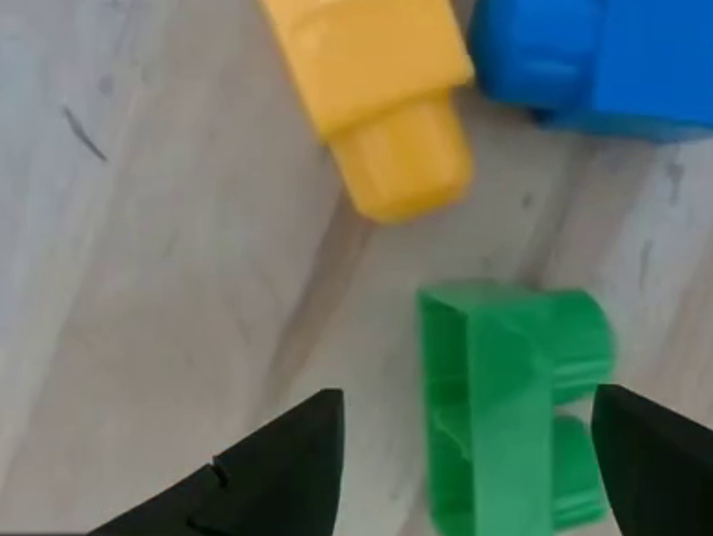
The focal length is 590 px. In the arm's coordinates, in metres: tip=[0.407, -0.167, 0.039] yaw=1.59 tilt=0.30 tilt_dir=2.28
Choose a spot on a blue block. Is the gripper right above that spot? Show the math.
Blue block: pixel (648, 50)
Spot straight below the gripper: (426, 364)
Offset right in the picture ≈ 0.037 m
Offset up in the picture ≈ 0.065 m
Picture right, in the arm's axes = (cos(yaw), sin(yaw)) = (cos(1.59), sin(1.59)) = (-0.019, 1.000)
Picture up, in the arm's axes = (-sin(yaw), cos(yaw)) = (-1.000, -0.019)
Move = offset right × picture right + offset up × picture up = 0.037 × (-0.019, 1.000) + 0.065 × (-1.000, -0.019) = (-0.066, 0.036) m
Target = tip + move = (0.407, -0.167) + (-0.066, 0.036) = (0.341, -0.131) m
Distance to move = √((-0.066)² + 0.036²) = 0.075 m
Lined up (within 0.02 m)? 0.075 ≥ 0.02, so no
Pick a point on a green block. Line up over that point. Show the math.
Green block: pixel (503, 423)
Spot straight below the gripper: (426, 364)
Offset right in the picture ≈ 0.011 m
Offset up in the picture ≈ -0.007 m
Picture right, in the arm's axes = (cos(yaw), sin(yaw)) = (cos(1.59), sin(1.59)) = (-0.019, 1.000)
Picture up, in the arm's axes = (-sin(yaw), cos(yaw)) = (-1.000, -0.019)
Move = offset right × picture right + offset up × picture up = 0.011 × (-0.019, 1.000) + (-0.007) × (-1.000, -0.019) = (0.007, 0.011) m
Target = tip + move = (0.407, -0.167) + (0.007, 0.011) = (0.414, -0.156) m
Distance to move = √(0.007² + 0.011²) = 0.013 m
Already lined up (within 0.02 m)? 0.013 < 0.02, so yes
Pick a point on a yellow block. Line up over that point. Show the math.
Yellow block: pixel (370, 77)
Spot straight below the gripper: (426, 364)
Offset right in the picture ≈ -0.016 m
Offset up in the picture ≈ 0.059 m
Picture right, in the arm's axes = (cos(yaw), sin(yaw)) = (cos(1.59), sin(1.59)) = (-0.019, 1.000)
Picture up, in the arm's axes = (-sin(yaw), cos(yaw)) = (-1.000, -0.019)
Move = offset right × picture right + offset up × picture up = -0.016 × (-0.019, 1.000) + 0.059 × (-1.000, -0.019) = (-0.059, -0.017) m
Target = tip + move = (0.407, -0.167) + (-0.059, -0.017) = (0.348, -0.184) m
Distance to move = √((-0.059)² + (-0.017)²) = 0.061 m
Already lined up (within 0.02 m)? 0.061 ≥ 0.02, so no
